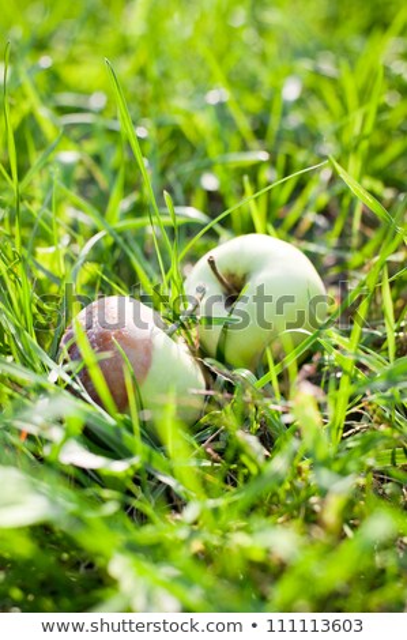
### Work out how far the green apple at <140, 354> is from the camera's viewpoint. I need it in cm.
53.1 centimeters

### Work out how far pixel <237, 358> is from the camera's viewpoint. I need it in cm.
57.2 centimeters

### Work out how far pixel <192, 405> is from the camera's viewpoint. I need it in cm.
53.7 centimeters

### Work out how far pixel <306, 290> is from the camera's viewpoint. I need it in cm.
57.2 centimeters

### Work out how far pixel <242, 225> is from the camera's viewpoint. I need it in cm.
68.0 centimeters

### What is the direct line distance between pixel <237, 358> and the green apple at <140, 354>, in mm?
60 millimeters

